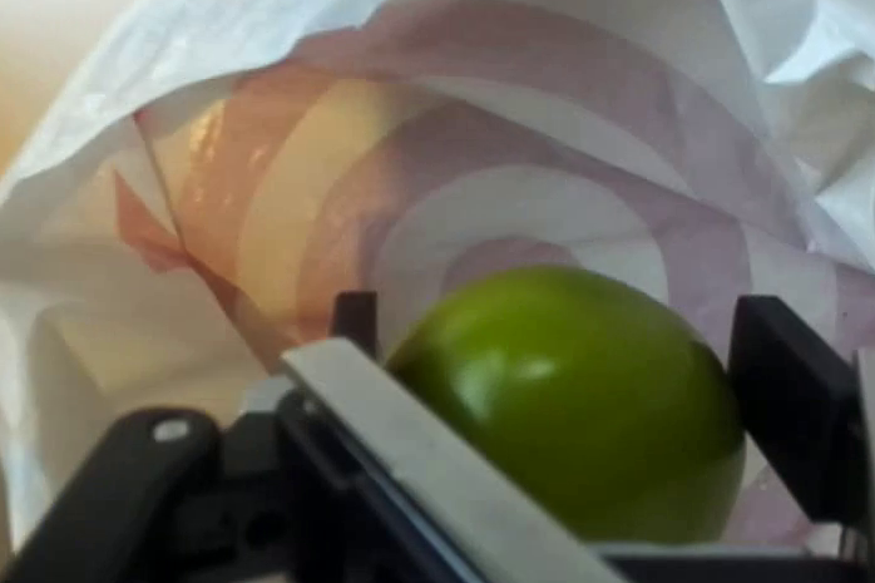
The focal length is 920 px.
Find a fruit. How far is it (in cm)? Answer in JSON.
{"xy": [581, 411], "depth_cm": 13.1}
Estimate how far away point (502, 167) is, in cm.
26.1
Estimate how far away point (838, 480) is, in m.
0.130
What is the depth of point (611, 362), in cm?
13.5
